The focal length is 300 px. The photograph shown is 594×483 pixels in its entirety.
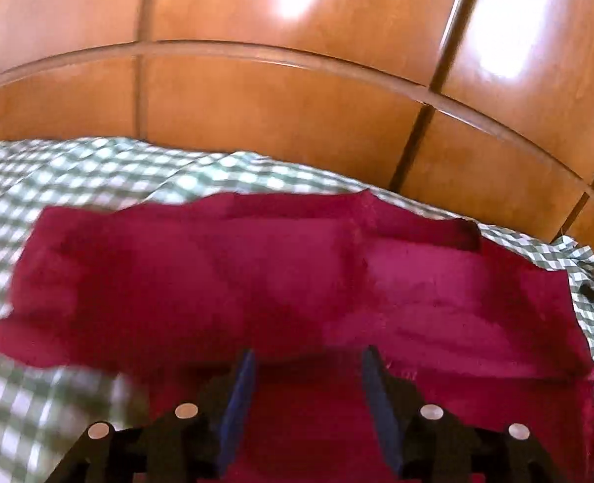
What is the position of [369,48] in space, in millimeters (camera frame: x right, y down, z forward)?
(86, -241, 313)

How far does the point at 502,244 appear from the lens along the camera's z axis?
341mm

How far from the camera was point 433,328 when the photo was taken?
18.0 centimetres

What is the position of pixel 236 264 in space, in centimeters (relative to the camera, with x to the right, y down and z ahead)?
(-3.6, 1.3, 17.9)

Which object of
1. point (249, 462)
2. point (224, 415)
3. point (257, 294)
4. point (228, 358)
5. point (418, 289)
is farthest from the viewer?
point (418, 289)

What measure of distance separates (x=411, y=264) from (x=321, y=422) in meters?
0.12

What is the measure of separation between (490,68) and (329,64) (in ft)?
0.73

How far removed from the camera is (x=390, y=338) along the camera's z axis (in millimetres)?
173

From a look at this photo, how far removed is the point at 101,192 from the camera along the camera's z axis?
249 millimetres

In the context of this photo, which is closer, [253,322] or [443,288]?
[253,322]

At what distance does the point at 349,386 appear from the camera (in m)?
0.15

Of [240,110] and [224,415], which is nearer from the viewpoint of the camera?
[224,415]

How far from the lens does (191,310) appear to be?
15.5 centimetres

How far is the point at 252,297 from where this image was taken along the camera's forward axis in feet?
0.56

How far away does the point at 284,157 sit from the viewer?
409 millimetres

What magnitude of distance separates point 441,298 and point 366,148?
10.26 inches

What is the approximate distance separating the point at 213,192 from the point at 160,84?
8.31 inches

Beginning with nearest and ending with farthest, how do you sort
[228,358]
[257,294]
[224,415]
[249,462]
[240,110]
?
1. [224,415]
2. [249,462]
3. [228,358]
4. [257,294]
5. [240,110]

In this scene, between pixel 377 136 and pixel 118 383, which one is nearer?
pixel 118 383

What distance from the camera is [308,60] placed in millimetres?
328

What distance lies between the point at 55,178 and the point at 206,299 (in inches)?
10.23

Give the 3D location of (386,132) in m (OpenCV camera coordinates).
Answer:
(0.119, -0.151, 0.381)

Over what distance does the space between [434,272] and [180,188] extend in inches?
8.75
